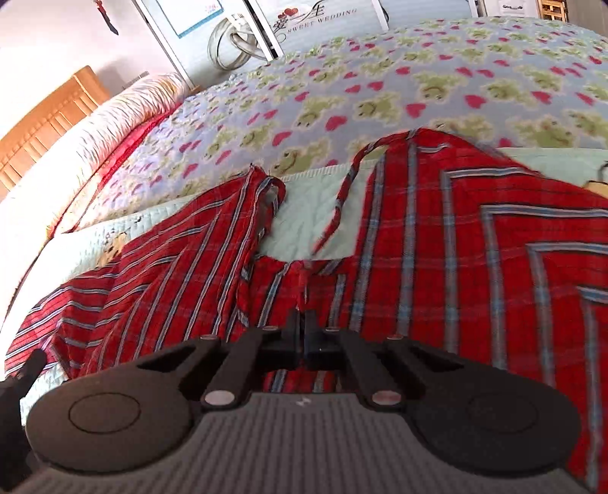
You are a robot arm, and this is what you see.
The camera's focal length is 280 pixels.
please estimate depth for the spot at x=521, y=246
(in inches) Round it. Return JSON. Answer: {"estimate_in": 5}
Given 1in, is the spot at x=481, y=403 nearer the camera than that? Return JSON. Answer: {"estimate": false}
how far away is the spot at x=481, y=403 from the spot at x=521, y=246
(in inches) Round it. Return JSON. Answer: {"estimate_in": 4}
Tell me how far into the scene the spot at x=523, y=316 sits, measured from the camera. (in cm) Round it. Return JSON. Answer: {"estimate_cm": 10}
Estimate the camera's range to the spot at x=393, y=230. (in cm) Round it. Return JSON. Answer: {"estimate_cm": 16}
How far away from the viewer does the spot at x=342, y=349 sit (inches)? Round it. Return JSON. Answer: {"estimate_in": 3}
